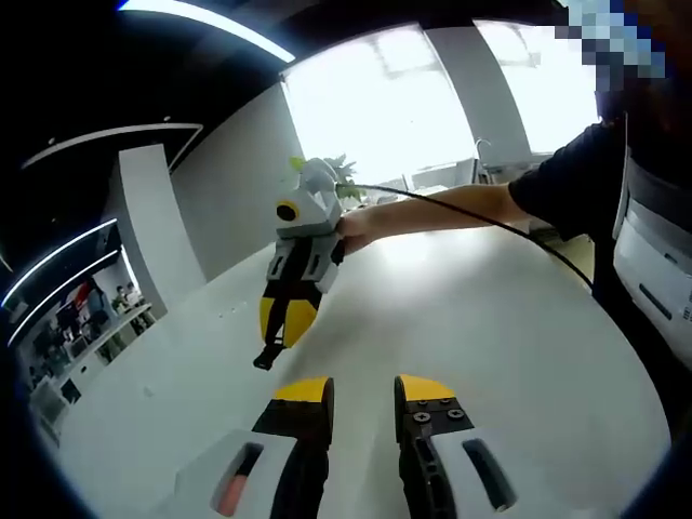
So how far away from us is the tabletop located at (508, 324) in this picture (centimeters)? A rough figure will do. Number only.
18
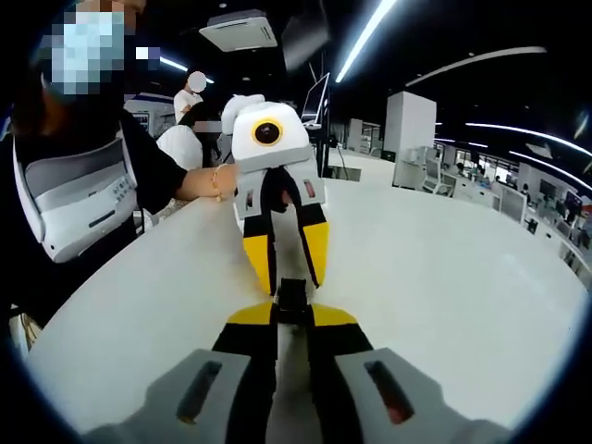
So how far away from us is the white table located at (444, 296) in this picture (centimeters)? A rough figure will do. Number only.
15
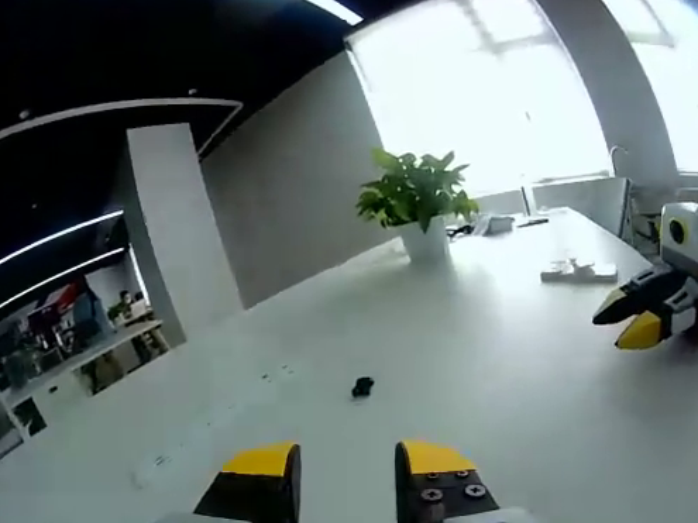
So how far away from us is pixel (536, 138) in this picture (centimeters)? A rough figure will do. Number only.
170
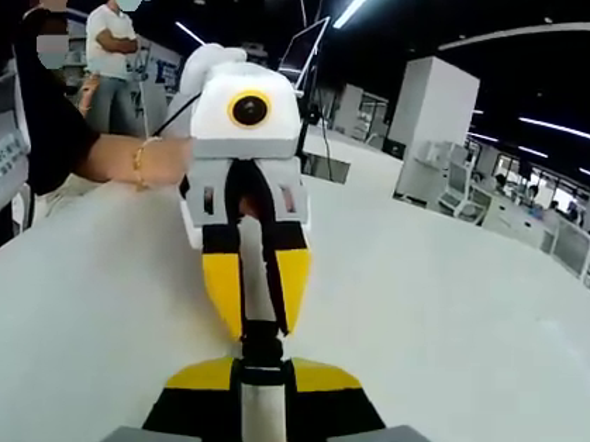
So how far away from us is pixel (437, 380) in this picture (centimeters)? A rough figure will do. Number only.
17
